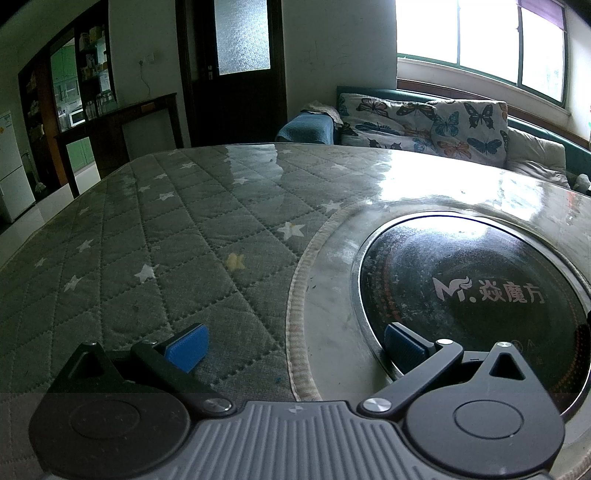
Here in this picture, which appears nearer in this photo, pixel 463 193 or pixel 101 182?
pixel 463 193

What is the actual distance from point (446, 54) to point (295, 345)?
9.291ft

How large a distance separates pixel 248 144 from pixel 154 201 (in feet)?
0.79

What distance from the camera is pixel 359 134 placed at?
1405mm

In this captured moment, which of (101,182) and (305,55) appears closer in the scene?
(101,182)

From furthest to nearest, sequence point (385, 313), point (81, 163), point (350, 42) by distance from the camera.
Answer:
1. point (81, 163)
2. point (350, 42)
3. point (385, 313)

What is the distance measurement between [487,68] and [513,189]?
8.483ft

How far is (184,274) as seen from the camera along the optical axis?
199 millimetres

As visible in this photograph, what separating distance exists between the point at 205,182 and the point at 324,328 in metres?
0.27

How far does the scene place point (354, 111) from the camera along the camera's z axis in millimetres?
1475

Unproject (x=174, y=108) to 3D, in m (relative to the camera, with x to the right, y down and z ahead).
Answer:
(-1.016, -1.251, 1.864)

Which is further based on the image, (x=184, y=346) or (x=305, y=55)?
(x=305, y=55)

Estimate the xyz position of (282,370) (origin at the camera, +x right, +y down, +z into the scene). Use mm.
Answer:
(-8, 59, 137)

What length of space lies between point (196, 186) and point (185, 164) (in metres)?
0.12

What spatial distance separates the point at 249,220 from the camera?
257 mm

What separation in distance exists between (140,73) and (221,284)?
2606mm

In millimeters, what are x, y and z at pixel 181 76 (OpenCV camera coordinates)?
(-933, -1477, 1720)

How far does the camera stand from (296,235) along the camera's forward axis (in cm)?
23.5

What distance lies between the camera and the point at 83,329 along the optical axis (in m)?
0.15

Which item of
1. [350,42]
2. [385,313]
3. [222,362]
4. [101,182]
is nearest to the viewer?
[222,362]

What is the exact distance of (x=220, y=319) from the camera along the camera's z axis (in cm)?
16.5

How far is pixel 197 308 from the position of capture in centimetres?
17.2

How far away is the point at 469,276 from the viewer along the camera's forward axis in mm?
192
